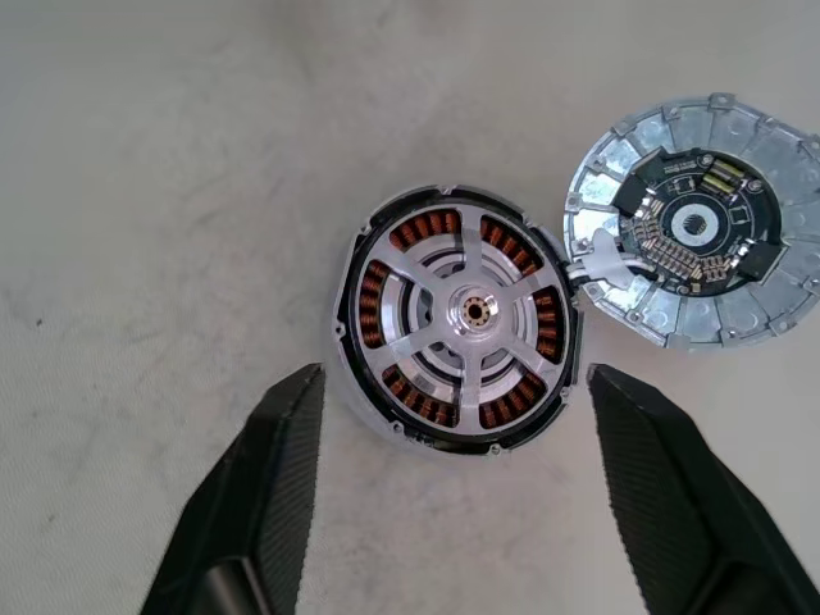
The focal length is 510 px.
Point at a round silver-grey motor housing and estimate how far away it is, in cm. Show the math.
Location: (693, 208)
Edge pixels: (691, 98), (691, 347)
Apparent size = 347 - 98 = 249 px
True size ≈ 8.7 cm
Depth = focal length × true size / apparent size = 510 × 8.7 / 249 = 17.8 cm
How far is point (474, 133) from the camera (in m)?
0.214
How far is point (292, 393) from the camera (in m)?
0.090
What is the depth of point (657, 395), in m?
0.088
